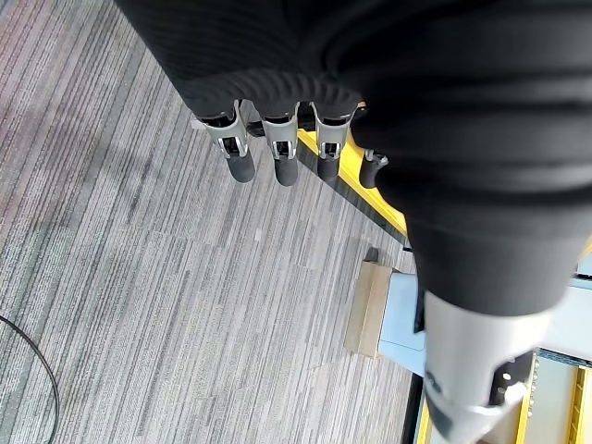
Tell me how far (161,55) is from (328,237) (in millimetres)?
1036

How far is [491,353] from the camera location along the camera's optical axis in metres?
0.073

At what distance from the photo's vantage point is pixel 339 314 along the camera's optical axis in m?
1.238

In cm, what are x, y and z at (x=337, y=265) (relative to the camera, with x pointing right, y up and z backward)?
(14.1, -10.8, -117.7)

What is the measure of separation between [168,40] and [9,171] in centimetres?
55.7

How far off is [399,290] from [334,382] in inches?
19.67

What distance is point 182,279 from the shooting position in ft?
2.225

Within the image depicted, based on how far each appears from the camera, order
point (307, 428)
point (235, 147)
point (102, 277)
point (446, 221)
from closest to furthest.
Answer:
point (446, 221)
point (235, 147)
point (102, 277)
point (307, 428)

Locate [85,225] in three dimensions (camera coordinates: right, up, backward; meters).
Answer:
(-0.389, 0.024, -0.521)

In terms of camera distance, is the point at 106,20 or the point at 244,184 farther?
the point at 244,184

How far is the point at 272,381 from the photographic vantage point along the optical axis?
3.190ft

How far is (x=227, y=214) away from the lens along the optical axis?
74.7cm

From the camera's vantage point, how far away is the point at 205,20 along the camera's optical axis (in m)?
0.064

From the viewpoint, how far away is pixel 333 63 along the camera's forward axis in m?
0.065

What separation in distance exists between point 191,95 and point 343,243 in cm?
111.9

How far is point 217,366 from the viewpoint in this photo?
0.794 m

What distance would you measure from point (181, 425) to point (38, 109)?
2.425 feet

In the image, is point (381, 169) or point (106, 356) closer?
point (381, 169)

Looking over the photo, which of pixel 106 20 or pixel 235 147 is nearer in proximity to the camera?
pixel 235 147

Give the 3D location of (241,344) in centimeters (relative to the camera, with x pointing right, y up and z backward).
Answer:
(-17.7, -31.1, -84.9)

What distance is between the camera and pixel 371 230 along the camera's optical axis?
1.353m

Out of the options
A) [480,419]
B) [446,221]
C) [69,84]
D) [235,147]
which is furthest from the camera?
[69,84]

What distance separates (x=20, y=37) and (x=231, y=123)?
1.818 ft
